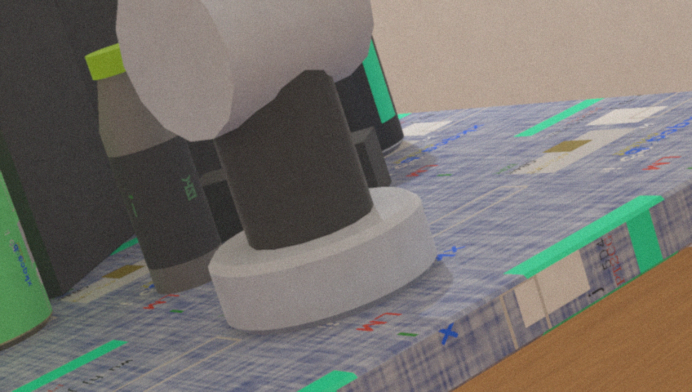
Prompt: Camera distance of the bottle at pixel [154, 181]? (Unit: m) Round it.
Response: 0.87 m from the camera.

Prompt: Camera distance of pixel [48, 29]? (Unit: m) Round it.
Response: 1.02 m from the camera.

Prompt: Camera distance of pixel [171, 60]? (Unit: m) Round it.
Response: 0.73 m from the camera.

